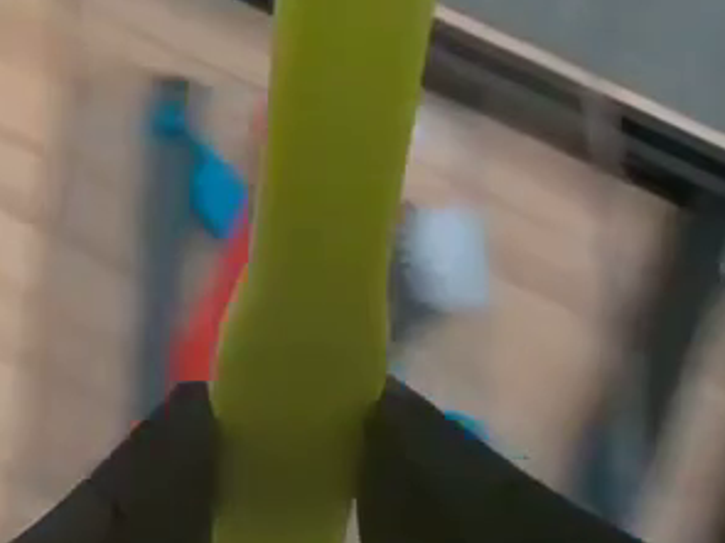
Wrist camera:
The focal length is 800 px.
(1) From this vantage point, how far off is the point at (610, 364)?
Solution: 0.33 metres
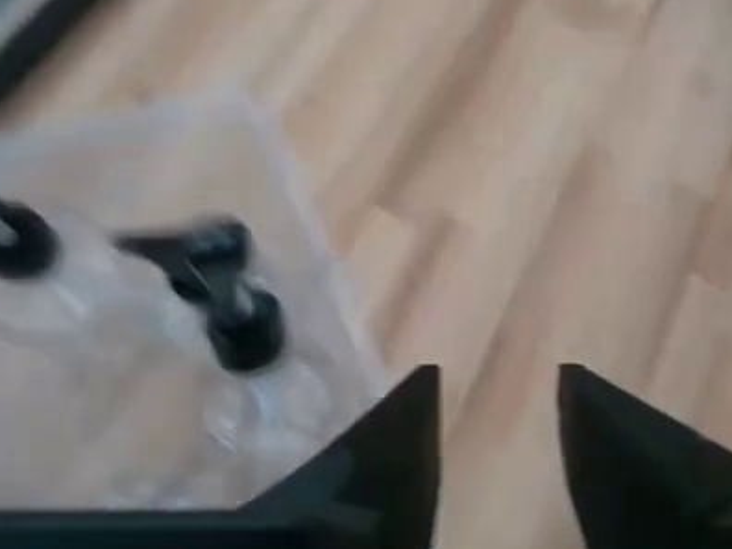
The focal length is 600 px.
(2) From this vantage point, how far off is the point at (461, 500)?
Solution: 0.43 metres
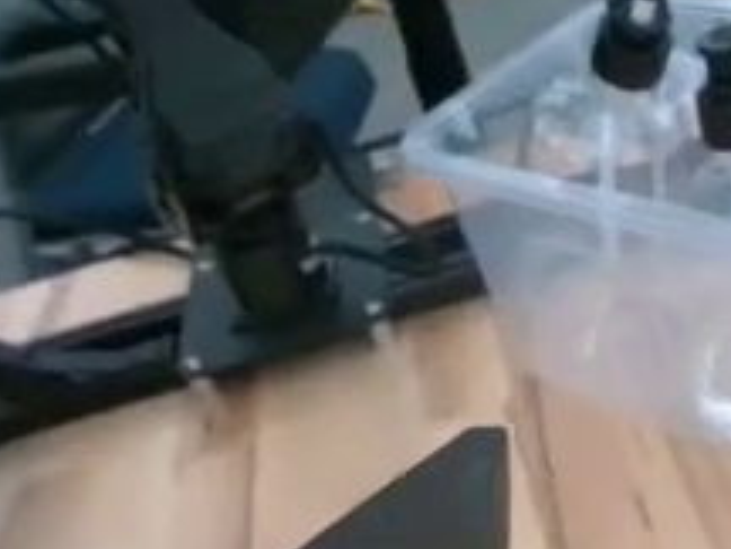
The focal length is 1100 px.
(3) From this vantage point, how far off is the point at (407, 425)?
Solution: 0.59 metres
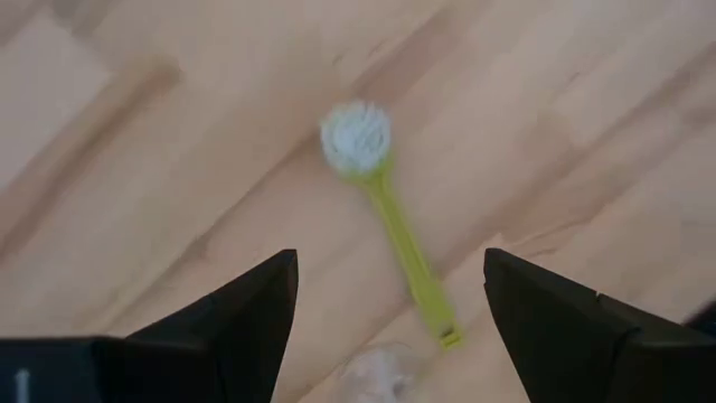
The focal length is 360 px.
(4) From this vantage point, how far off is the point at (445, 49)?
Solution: 0.22 metres
